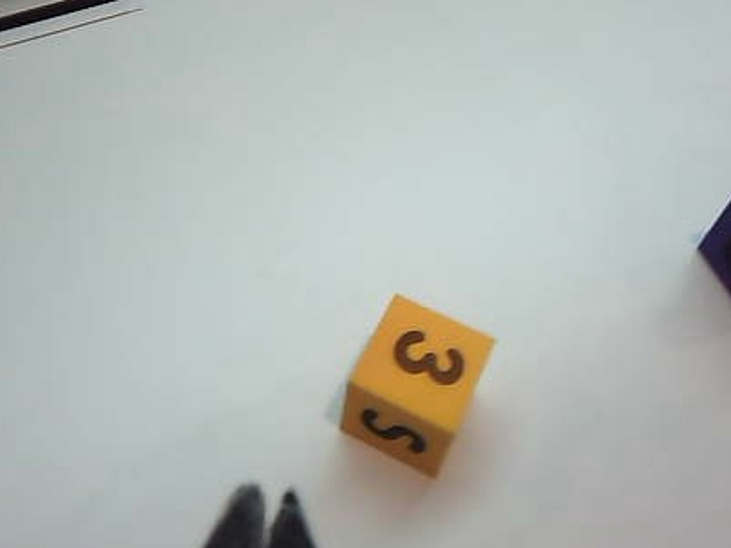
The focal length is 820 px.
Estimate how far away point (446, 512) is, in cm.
37.1
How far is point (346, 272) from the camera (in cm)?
44.8
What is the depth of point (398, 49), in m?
0.569
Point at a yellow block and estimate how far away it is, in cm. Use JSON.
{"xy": [420, 364], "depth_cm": 36.1}
